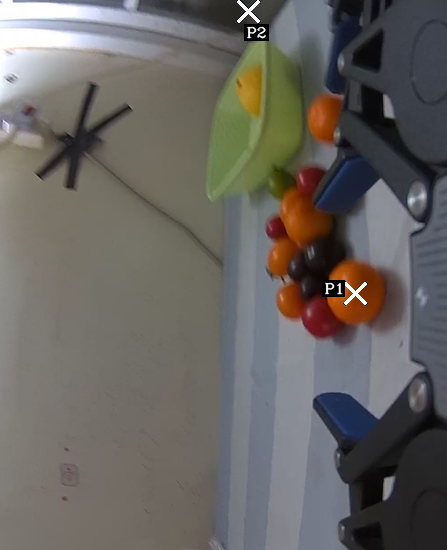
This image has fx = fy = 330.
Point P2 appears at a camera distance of 52.5 cm.
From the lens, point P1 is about 18.6 cm away.
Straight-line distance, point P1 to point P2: 65.2 cm.
